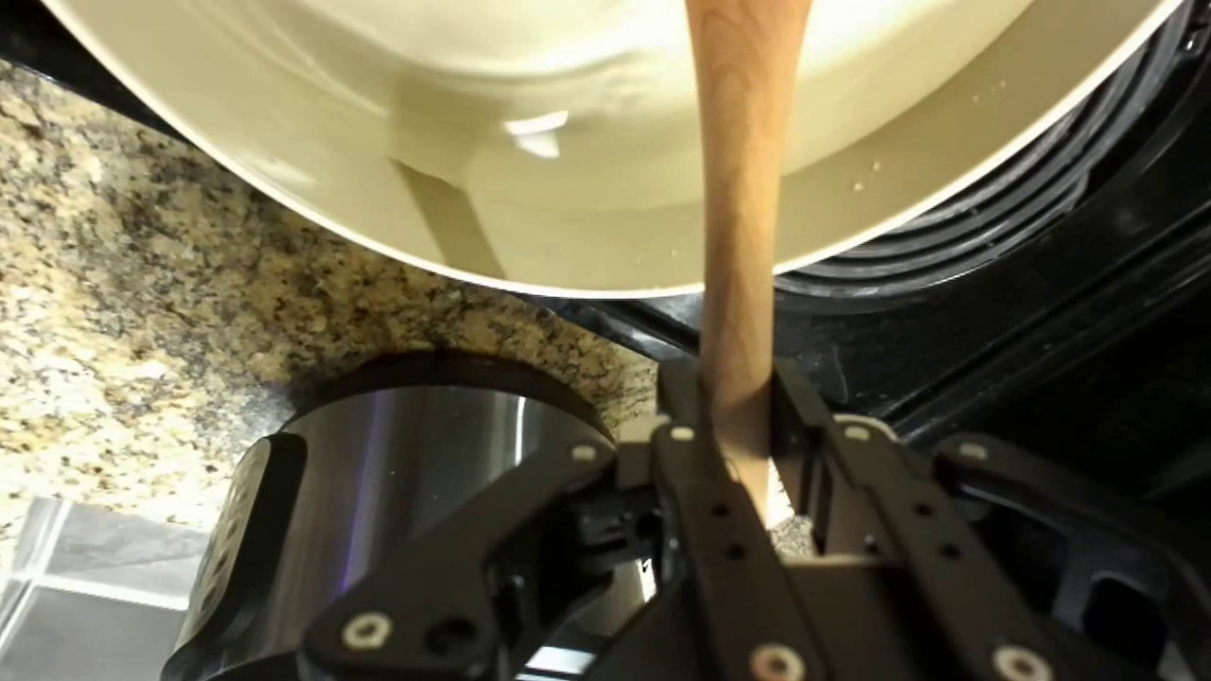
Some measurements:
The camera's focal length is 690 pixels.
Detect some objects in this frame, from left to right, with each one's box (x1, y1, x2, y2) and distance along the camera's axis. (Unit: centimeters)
1. black electric stove: [0, 0, 1211, 495]; 34.4 cm
2. cream frying pan: [45, 0, 1178, 297]; 24.0 cm

